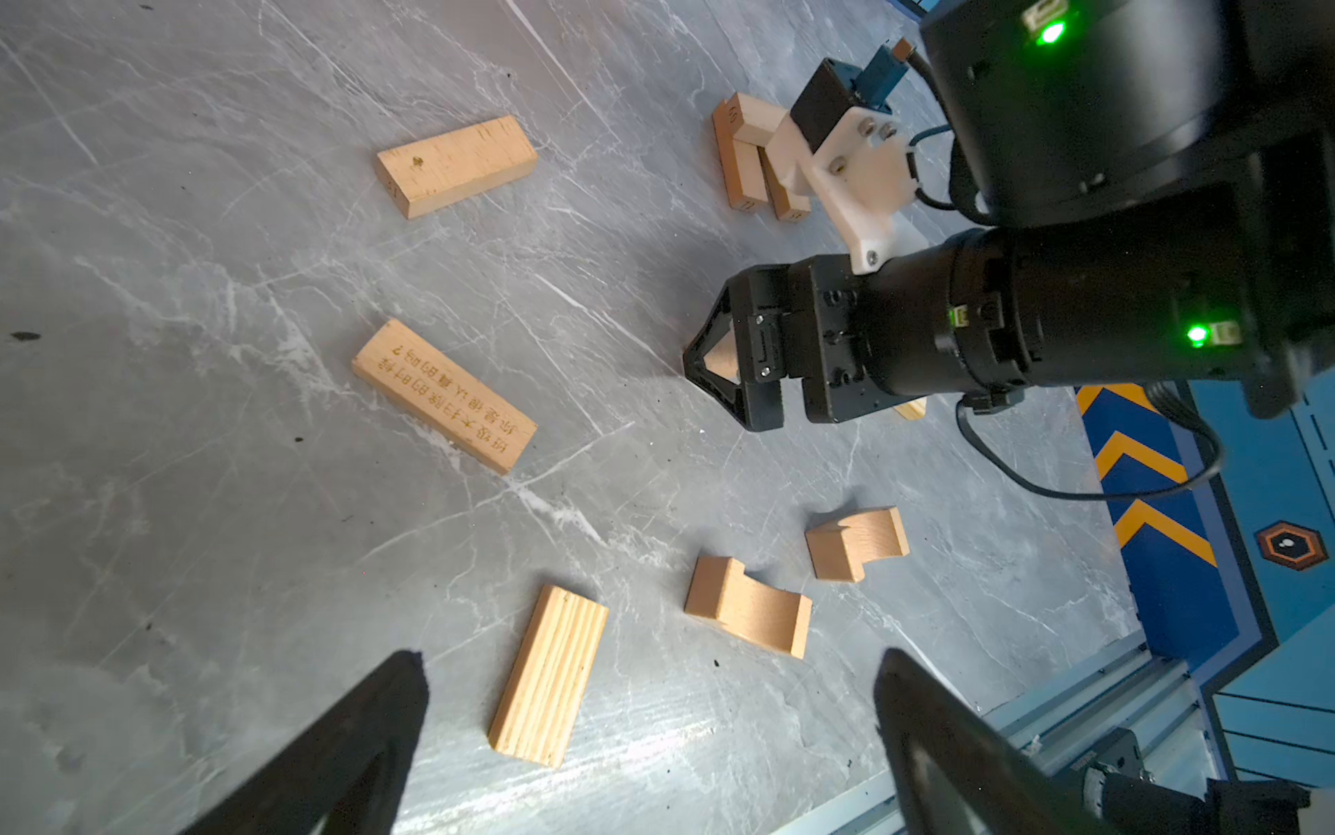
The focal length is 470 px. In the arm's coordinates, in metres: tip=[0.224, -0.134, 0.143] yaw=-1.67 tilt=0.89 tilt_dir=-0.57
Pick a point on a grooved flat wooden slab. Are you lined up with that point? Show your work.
Grooved flat wooden slab: at (550, 675)
Spot straight below the gripper: (496, 619)
Error right in the image ~ 0.020 m
Error up in the image ~ -0.020 m
Image right, in the arm's axes = (cos(yaw), sin(yaw)) = (cos(-1.67), sin(-1.67)) = (-0.099, -0.995)
Image up, in the arm's axes = (-sin(yaw), cos(yaw)) = (0.995, -0.099)
Move = error right * image right + error up * image up = 0.020 * (-0.099, -0.995) + (-0.020) * (0.995, -0.099) = (-0.022, -0.018) m
New position = tip + move = (0.224, -0.134) + (-0.022, -0.018) = (0.202, -0.152) m
Distance to move = sqrt((-0.022)**2 + (-0.018)**2) = 0.028 m
Lined up (within 0.02 m)? 0.028 >= 0.02, so no
